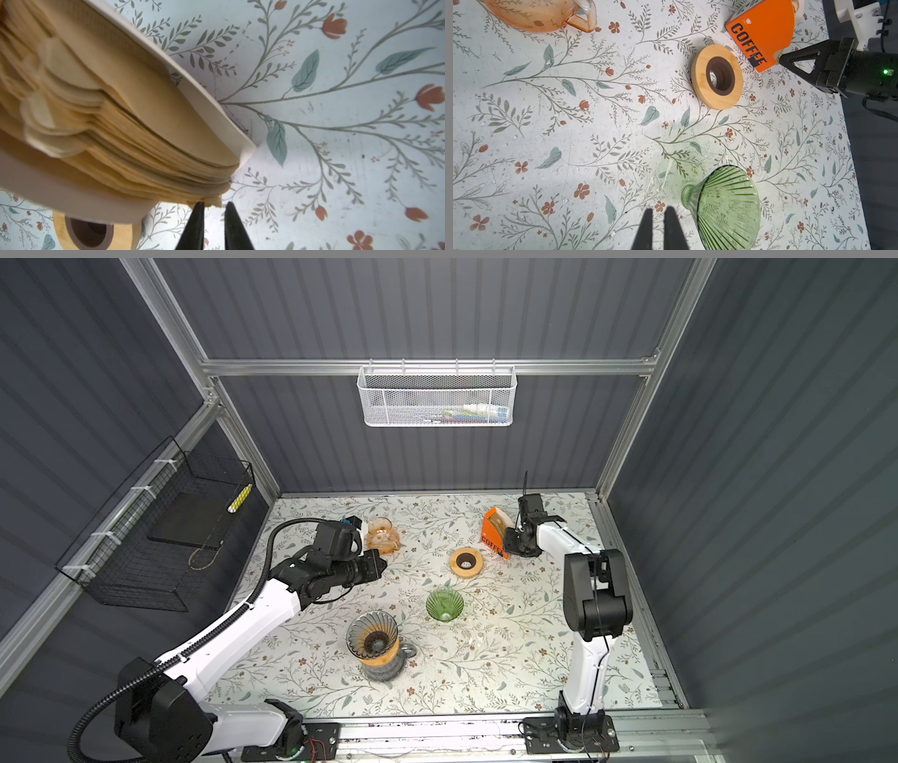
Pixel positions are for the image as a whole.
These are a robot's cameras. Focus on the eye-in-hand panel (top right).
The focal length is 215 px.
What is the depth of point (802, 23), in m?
0.534
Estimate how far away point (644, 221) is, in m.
0.089
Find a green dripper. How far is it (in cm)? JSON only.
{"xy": [727, 224], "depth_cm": 27.3}
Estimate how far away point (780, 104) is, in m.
0.441
